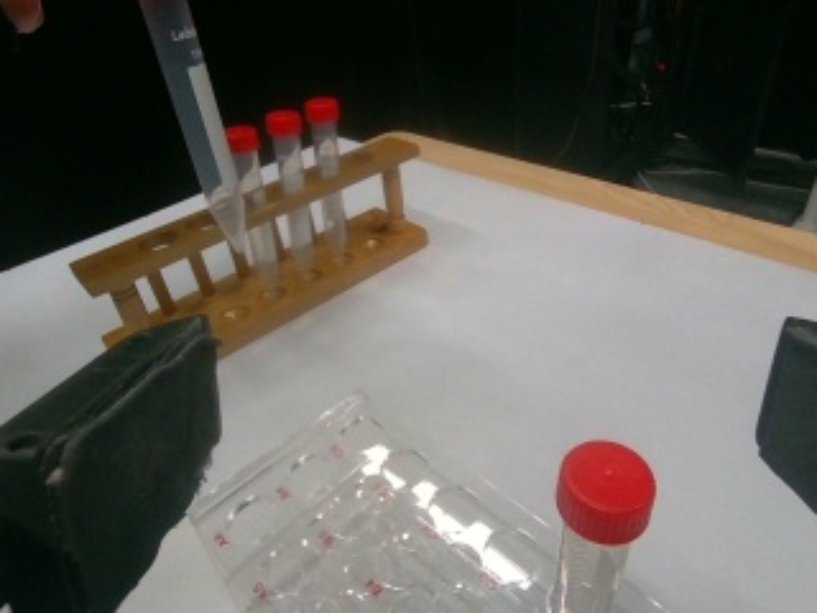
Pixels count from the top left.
<question>To centre the wooden rack at (x=248, y=312) by trimming the frame, which side should I trim, left or right?</question>
<answer>right</answer>
<question>In a mirrored copy of the camera image, which side of the test tube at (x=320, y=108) would the red screw cap at (x=606, y=491) appear on: left or right?</question>
<answer>left</answer>
<question>If the photo were rotated 360 degrees, which side would the red screw cap at (x=606, y=491) end up on, right or left?</question>
<answer>right</answer>
<question>Scanning the photo bottom row first and moving up, which gets encountered earlier, the red screw cap at (x=606, y=491) or the test tube?</question>
<answer>the red screw cap</answer>
<question>Scanning this photo from top to bottom, which do you reach first, the red screw cap at (x=606, y=491) or the test tube?</question>
<answer>the test tube</answer>
<question>If I poke the wooden rack at (x=248, y=312) on its left side, will it slide toward the centre of the photo?</question>
<answer>yes</answer>
